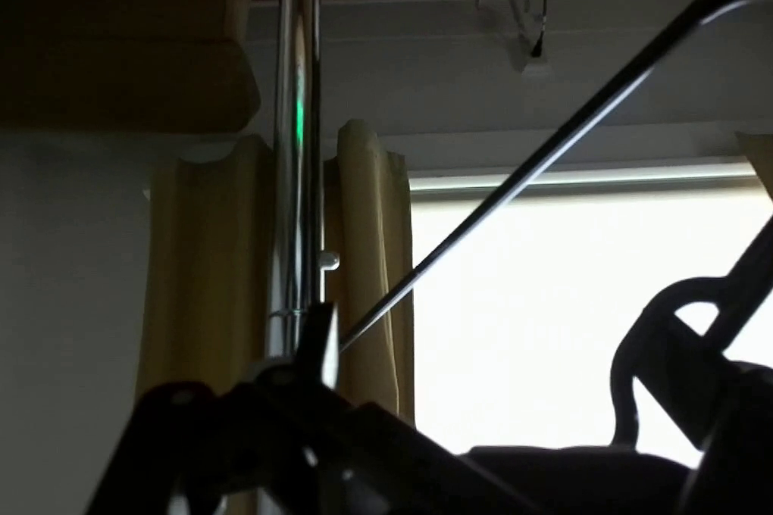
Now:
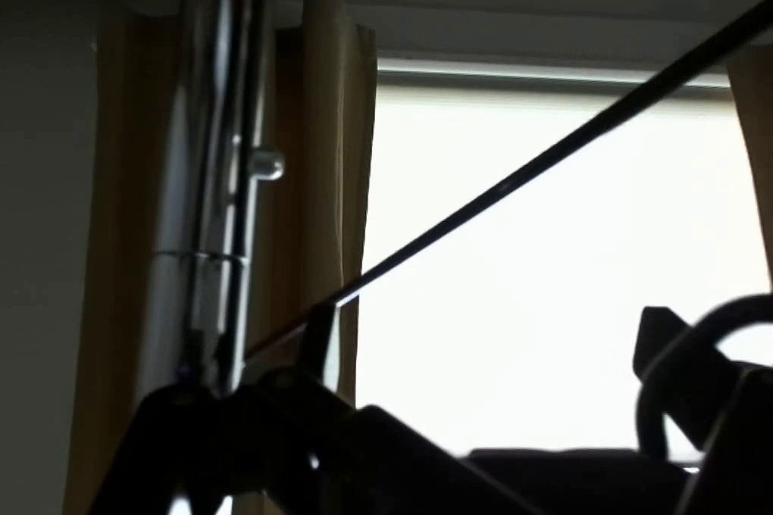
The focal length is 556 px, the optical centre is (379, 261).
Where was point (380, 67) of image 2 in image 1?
[413, 186]
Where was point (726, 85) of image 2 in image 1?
[751, 172]
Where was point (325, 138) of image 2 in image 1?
[367, 252]
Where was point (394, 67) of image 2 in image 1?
[425, 185]
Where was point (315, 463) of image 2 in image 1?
on the gripper
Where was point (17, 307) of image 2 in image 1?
[63, 450]
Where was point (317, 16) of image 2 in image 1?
[350, 145]
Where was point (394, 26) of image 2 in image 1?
[420, 150]
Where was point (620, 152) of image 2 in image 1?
[658, 243]
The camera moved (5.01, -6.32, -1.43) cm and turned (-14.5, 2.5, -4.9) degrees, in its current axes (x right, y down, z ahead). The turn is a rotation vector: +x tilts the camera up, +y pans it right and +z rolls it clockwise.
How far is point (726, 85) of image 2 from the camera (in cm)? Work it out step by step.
In image 1: (751, 172)
Lens distortion: small
With the camera's turn undone = (751, 172) rotated by (14.5, -2.5, 4.9) degrees = (753, 57)
Parallax in y = 57 − 85 = -28 px
Pixels from centre = 57 − 261 = -204 px
Depth = (focal length × move down − pixels from centre × move ahead) / parallax = (556 × (-6.32) − (-204) × (-1.43)) / (-28) = (-3513.92 − 291.72) / (-28) = -3805.64 / (-28) = 135.9 cm
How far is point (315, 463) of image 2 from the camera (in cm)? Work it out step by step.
In image 1: it moves with the camera, so can't triangulate
Estimated depth ≈ 10.0 cm
